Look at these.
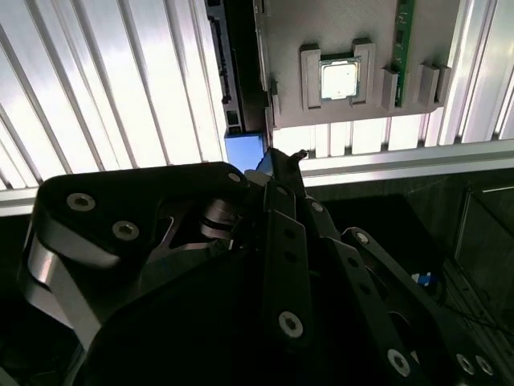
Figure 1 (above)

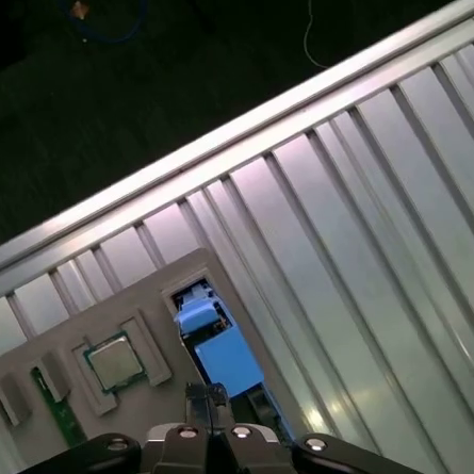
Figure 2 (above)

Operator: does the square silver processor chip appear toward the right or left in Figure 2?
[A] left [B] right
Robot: A
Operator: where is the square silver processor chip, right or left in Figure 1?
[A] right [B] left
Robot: A
